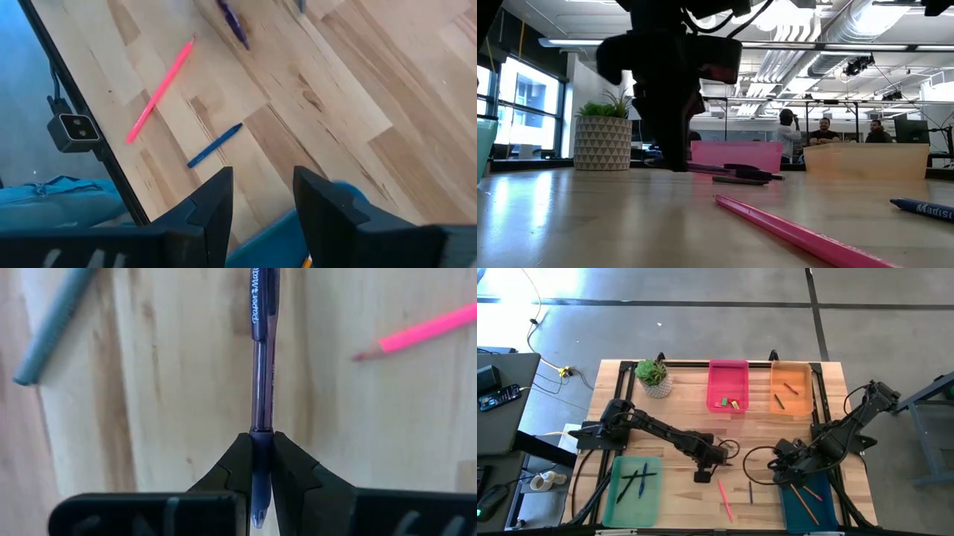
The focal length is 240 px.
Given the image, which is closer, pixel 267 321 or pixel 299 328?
pixel 267 321

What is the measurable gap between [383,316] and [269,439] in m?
0.090

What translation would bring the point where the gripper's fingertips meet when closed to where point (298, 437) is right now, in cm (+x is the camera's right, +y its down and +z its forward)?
(2.2, -0.1, 2.2)

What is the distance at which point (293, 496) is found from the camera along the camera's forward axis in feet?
0.240

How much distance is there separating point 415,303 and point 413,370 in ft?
0.113

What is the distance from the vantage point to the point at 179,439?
5.13 inches

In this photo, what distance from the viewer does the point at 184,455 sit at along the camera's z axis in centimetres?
13.2

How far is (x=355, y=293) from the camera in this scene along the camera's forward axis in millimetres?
121

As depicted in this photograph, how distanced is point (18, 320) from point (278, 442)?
0.142 m

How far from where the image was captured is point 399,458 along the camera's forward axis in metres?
0.134

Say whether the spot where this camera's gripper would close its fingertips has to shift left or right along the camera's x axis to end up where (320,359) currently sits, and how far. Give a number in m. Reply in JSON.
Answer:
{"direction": "right", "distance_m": 0.032}

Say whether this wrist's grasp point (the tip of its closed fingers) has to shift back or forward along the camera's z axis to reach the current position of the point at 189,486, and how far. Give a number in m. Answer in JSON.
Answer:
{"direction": "forward", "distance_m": 0.025}

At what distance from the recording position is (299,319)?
0.123 meters

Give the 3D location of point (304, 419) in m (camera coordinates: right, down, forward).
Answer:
(0.034, 0.008, 0.130)

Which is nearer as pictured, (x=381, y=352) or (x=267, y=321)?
(x=267, y=321)

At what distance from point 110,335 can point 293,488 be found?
11.3 centimetres

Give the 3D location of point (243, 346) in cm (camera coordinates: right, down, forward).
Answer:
(0.2, -3.0, 12.4)

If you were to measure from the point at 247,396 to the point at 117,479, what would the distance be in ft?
0.281

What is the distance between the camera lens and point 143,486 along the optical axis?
134 millimetres

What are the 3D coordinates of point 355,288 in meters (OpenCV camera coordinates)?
(0.058, -0.058, 0.121)

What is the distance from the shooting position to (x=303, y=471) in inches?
2.78

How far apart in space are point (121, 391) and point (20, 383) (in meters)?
0.051

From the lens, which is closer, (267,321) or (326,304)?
(267,321)

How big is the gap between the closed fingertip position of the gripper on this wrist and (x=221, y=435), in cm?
2.9

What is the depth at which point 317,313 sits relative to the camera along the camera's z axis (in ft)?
0.402
